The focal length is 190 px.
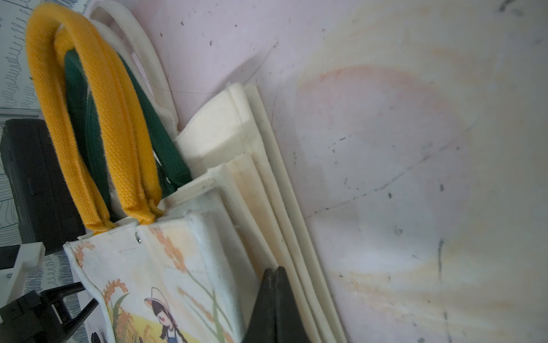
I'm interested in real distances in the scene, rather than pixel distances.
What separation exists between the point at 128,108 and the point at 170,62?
7.2 centimetres

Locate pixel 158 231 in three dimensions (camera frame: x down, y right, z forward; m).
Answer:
(0.033, -0.067, 0.112)

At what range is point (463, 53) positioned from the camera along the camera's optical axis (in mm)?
75

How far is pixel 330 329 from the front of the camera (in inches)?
4.63

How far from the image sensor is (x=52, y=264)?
503mm

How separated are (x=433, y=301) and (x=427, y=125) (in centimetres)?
7.7

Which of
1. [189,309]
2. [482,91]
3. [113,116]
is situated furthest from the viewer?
[189,309]

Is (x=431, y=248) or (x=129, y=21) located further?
(x=129, y=21)

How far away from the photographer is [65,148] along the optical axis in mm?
150

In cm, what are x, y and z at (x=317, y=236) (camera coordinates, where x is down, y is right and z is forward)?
(3.7, 2.6, 11.9)

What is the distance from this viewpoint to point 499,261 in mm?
79

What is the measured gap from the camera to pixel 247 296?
9.6 centimetres

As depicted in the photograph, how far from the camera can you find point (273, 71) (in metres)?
0.115

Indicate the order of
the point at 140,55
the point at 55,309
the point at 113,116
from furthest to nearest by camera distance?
the point at 55,309 → the point at 140,55 → the point at 113,116

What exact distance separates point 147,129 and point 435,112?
14.7cm

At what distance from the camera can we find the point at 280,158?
12.0cm

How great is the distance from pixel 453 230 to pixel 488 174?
0.025m

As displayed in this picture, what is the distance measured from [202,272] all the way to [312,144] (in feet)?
0.281

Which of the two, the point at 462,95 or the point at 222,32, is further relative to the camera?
the point at 222,32

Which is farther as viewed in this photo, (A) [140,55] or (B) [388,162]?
(A) [140,55]

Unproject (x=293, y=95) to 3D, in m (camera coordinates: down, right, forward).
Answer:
(-0.041, 0.011, 0.111)

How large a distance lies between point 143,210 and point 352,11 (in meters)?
0.144

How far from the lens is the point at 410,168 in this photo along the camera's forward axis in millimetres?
90
